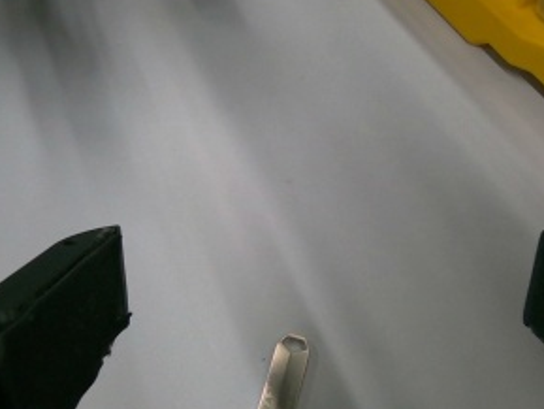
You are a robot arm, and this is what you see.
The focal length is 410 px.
How much is the distance from the surface at 300,53 to the surface at 433,70? [cm]
6.7
How far does the camera sit from the surface at 433,70? [cm]
19.6
Would the surface at 95,313 be farther from the viewpoint than the surface at 499,95?
No.
Measure the straight-line distance from the surface at 439,308 to the surface at 106,140. [cm]
16.9
